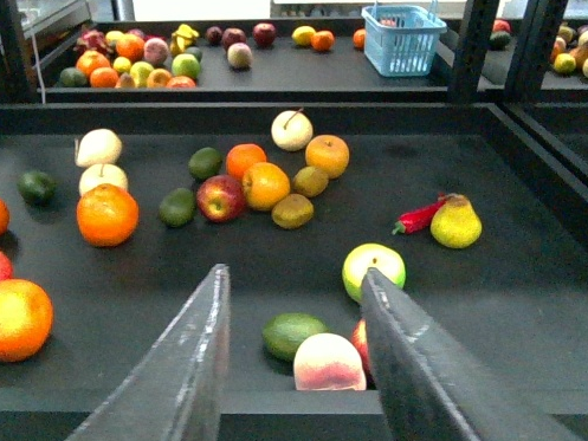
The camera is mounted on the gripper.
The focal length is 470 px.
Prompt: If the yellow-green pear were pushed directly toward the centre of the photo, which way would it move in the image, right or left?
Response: left

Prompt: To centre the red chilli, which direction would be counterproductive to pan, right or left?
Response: left

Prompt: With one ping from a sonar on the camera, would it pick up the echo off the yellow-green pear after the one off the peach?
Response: yes

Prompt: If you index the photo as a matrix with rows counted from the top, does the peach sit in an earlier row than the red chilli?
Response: no

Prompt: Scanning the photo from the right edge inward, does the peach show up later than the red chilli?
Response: yes

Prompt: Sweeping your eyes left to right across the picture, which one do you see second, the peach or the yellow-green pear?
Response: the yellow-green pear

